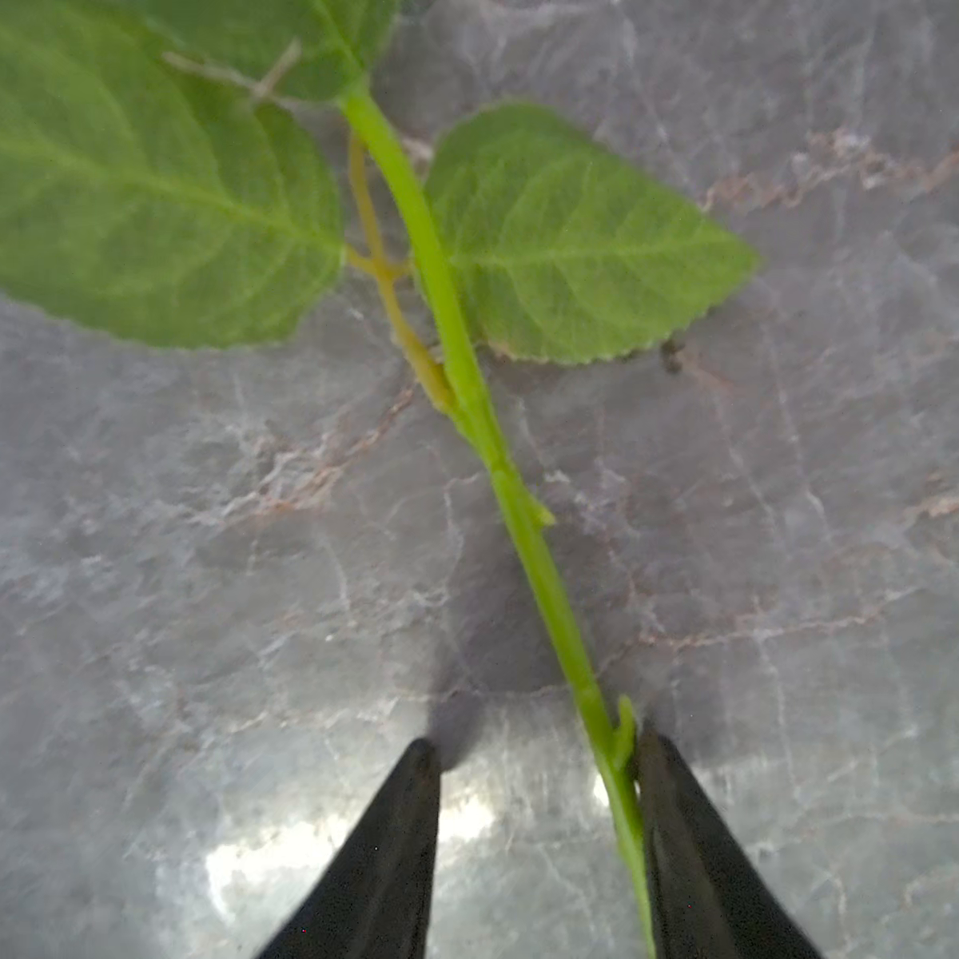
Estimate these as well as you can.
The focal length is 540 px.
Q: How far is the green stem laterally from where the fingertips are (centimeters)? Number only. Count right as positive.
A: -0.9
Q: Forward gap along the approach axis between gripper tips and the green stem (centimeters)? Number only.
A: 1.8
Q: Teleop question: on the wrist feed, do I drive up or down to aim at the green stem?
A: up
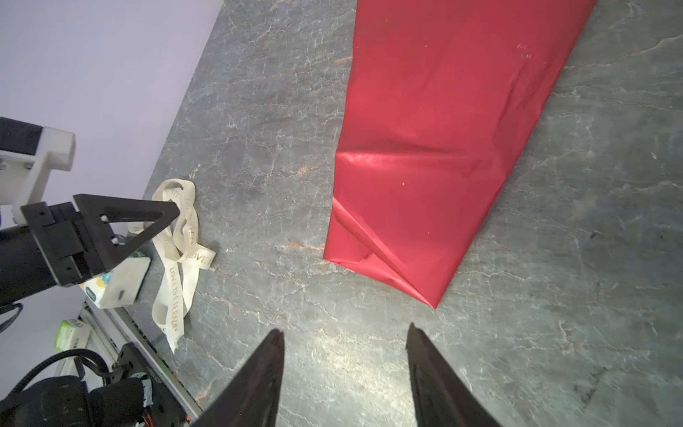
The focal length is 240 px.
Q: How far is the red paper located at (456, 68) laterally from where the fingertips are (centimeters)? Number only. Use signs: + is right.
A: 10.7
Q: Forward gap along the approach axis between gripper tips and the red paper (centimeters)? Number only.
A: 18.9
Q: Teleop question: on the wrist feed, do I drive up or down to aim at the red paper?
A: up
